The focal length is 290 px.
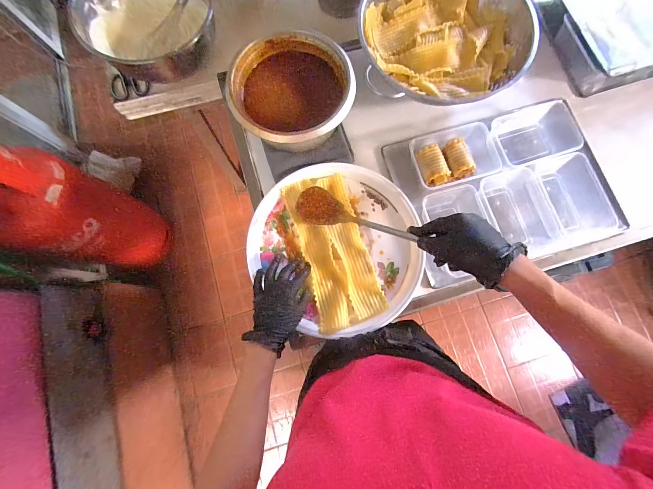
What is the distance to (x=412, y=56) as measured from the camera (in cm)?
61.9

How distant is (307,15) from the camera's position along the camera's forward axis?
0.79 m

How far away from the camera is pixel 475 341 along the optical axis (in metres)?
1.38

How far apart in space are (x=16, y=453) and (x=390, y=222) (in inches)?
39.14

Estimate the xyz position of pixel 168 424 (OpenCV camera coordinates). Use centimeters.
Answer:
(-63.1, 71.7, 115.0)

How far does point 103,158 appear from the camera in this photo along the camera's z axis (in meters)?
1.40

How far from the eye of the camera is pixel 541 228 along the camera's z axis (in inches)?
23.92

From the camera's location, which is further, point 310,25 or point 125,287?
point 125,287

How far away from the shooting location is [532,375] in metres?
1.33

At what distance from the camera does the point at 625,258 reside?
4.620 feet

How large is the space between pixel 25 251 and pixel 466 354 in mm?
1675

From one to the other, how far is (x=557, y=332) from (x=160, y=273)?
1463mm

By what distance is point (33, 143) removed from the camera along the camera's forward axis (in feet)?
3.94

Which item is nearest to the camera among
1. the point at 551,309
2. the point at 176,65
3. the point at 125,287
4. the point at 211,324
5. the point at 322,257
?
the point at 551,309

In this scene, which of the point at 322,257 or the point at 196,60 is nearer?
the point at 322,257

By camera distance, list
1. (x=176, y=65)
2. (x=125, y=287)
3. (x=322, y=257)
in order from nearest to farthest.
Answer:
(x=322, y=257) < (x=176, y=65) < (x=125, y=287)

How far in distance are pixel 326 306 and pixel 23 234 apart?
0.87 m

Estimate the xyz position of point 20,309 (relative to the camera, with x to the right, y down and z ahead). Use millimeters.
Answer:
(-806, 172, 759)

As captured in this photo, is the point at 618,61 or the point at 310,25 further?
the point at 310,25

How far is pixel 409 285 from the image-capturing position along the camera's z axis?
1.886ft

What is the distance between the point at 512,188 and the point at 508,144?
133 millimetres

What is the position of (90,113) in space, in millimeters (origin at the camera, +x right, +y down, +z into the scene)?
(-1227, -680, 1500)

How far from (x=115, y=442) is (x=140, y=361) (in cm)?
25.4
